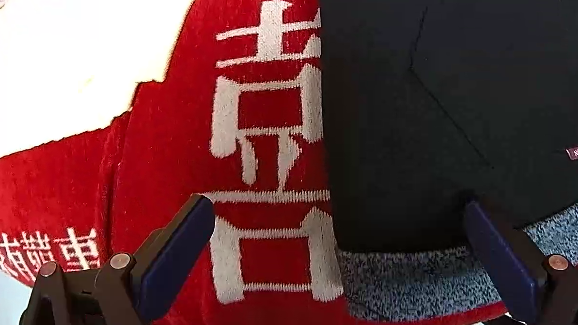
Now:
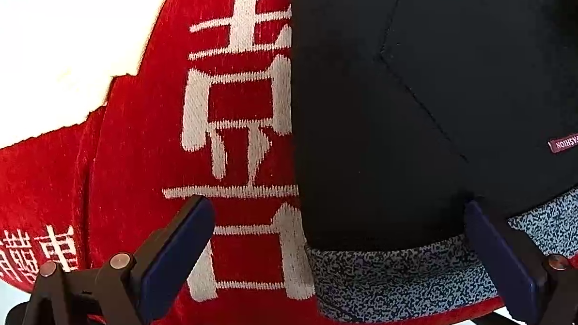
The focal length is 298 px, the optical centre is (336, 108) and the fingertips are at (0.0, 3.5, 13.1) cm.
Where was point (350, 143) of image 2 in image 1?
[381, 149]
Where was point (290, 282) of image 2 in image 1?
[317, 284]
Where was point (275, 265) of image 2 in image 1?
[303, 267]
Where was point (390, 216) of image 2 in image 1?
[417, 218]
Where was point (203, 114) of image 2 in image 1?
[233, 121]
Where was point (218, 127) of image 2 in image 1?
[248, 133]
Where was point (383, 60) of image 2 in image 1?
[414, 73]
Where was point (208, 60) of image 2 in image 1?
[237, 68]
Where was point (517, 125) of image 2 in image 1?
[534, 131]
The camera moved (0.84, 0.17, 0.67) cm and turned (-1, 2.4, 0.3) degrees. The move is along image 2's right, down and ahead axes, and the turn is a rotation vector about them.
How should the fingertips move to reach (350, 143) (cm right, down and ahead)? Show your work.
Match in image 1: (381, 149)
Lens distortion: small
With the camera's turn undone = (381, 149) rotated by (1, -2.4, -0.3) degrees = (368, 143)
Shift in x = 368 - 350 = 18 px
Pixels from centre = 368 - 336 = 32 px
Depth = (focal length × move right - pixels from centre × move ahead) / shift = (298 × 0.84 - 32 × 0.67) / 18 = (250.32 - 21.44) / 18 = 228.88 / 18 = 12.7 cm
Right of the camera = (x - centre x) × depth / focal length = (350 - 336) × 12.7 / 298 = 0.6 cm
Down from the camera = (y - centre y) × depth / focal length = (143 - 108) × 12.7 / 298 = 1.5 cm
From the fingertips = (right, down, depth) - fingertips = (0.6, 1.5, 12.7) - (0.0, 3.5, 13.1) = (0.6, -2.0, -0.4) cm
Between the fingers? no
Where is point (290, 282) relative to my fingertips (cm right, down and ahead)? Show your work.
Match in image 1: (317, 284)
Lens distortion: too large to triangulate
Depth ≈ 13.6 cm
Right of the camera ≈ -2.4 cm
Down from the camera ≈ 9.2 cm
From the fingertips = (right, down, depth) - fingertips = (-2.4, 9.2, 13.6) - (0.0, 3.5, 13.1) = (-2.4, 5.7, 0.5) cm
Between the fingers? no
